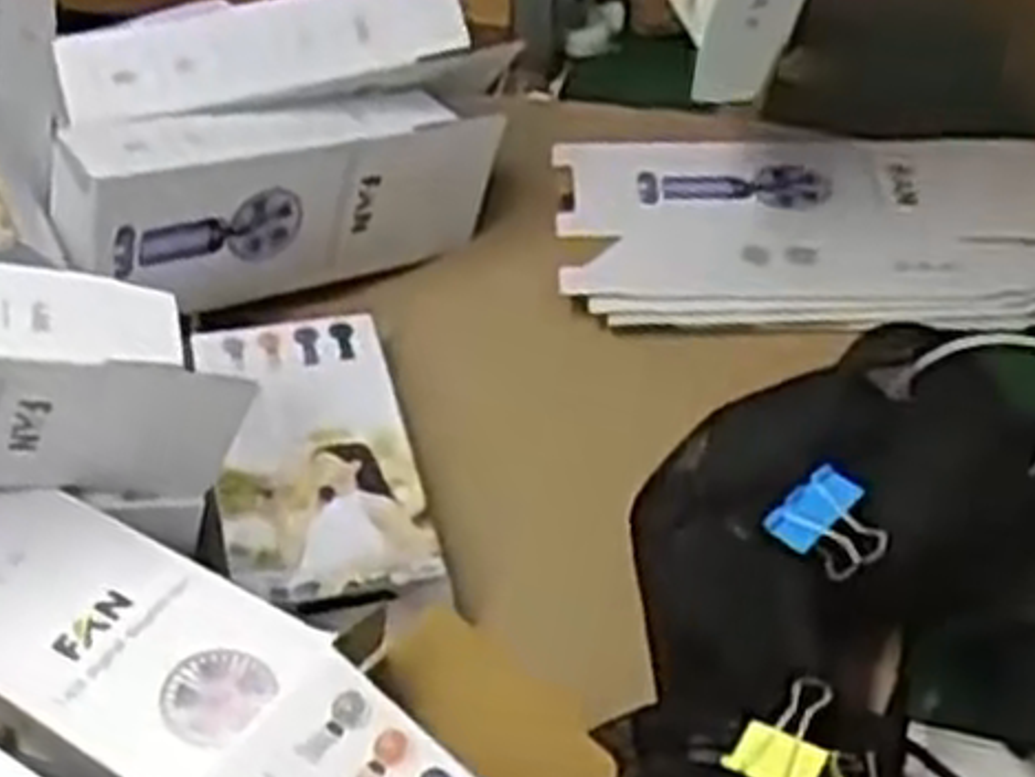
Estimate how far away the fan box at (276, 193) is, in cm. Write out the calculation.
Opposite edges: (54, 226), (491, 181)
Actual size ≈ 24.4 cm
Apparent size = √((491 - 54)² + (226 - 181)²) = 439 px
Focal length ≈ 1600 px
Depth = focal length · actual size / apparent size = 1600 · 24.4 / 439 = 88.9 cm
